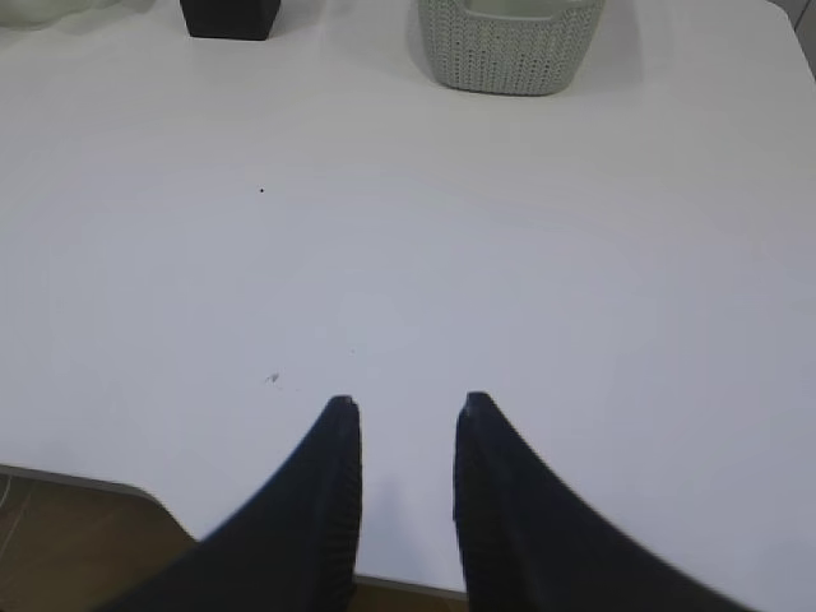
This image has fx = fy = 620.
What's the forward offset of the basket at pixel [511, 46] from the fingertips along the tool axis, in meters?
0.418 m or so.
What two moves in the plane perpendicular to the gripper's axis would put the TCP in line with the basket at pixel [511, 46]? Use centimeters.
Move the gripper 9.1 cm to the right and 3.7 cm up.
